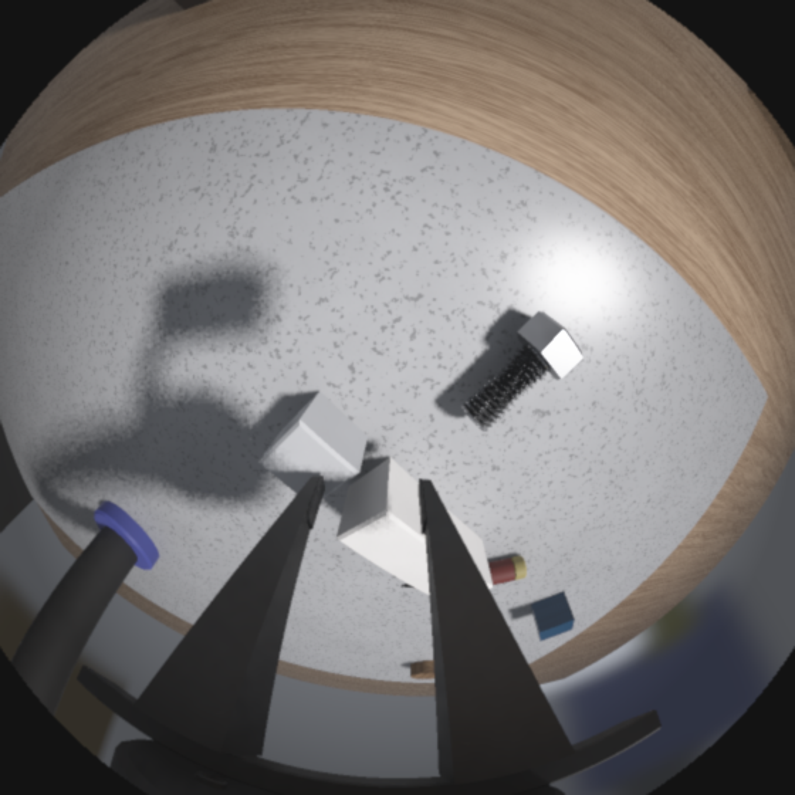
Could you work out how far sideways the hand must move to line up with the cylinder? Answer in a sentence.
It comes to 0.043 m right.

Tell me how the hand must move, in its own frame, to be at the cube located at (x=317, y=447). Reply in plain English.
0.020 m left, 0.015 m up and 0.003 m forward from the fingertips.

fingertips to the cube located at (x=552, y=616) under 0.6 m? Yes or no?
yes

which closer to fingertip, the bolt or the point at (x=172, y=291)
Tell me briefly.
Looks like the bolt.

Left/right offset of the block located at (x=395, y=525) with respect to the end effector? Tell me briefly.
Should be 0.009 m right.

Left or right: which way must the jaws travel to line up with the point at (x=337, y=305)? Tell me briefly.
Left, as far as I can tell.

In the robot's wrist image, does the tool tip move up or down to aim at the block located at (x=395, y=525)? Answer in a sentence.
Camera frame says down.

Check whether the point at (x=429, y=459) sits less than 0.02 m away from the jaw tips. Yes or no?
no

